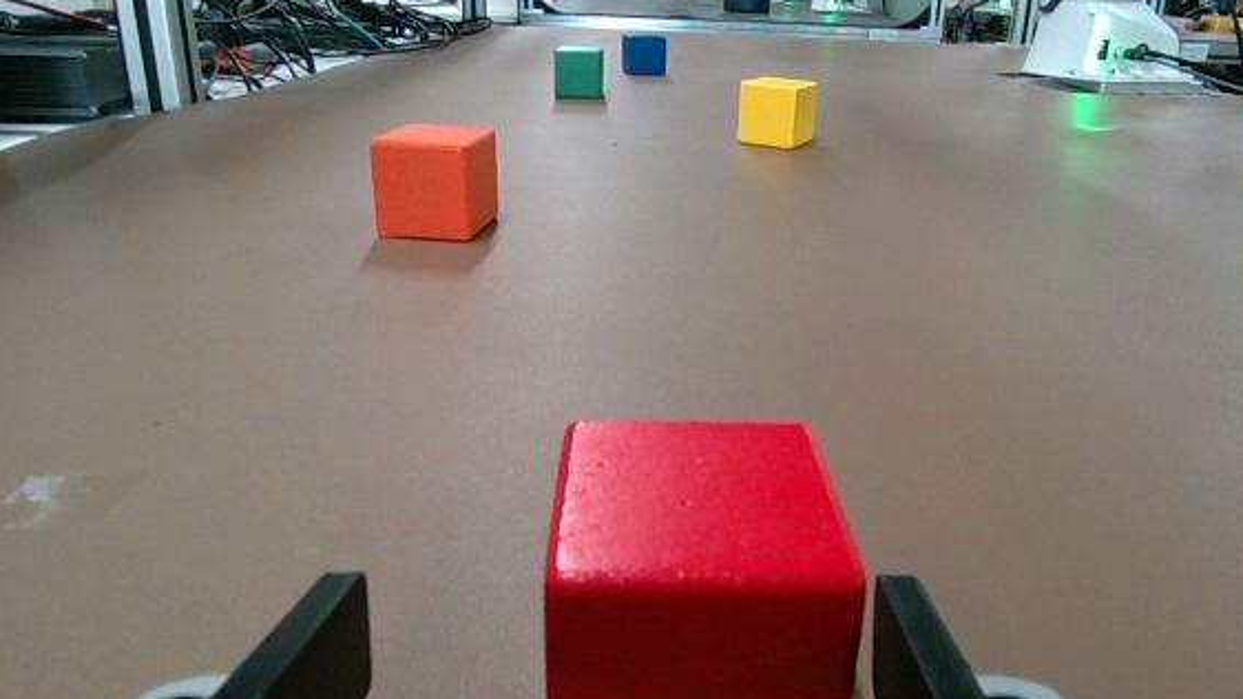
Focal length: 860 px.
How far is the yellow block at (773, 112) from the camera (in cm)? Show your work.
Real span ≈ 6.1 cm
Edges: (739, 112), (815, 112)
Span in pixels = 815 - 739 = 76 px
Depth = focal length × real span / span in pixels = 860 × 6.1 / 76 = 69.0 cm
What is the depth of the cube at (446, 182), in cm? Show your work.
Real span ≈ 6.0 cm
Edges: (374, 182), (496, 182)
Span in pixels = 496 - 374 = 122 px
Depth = focal length × real span / span in pixels = 860 × 6.0 / 122 = 42.3 cm
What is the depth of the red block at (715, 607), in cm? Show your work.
Real span ≈ 4.7 cm
Edges: (545, 607), (861, 607)
Span in pixels = 861 - 545 = 316 px
Depth = focal length × real span / span in pixels = 860 × 4.7 / 316 = 12.8 cm
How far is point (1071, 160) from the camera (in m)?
0.692
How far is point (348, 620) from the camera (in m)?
0.142
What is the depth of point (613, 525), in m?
0.136
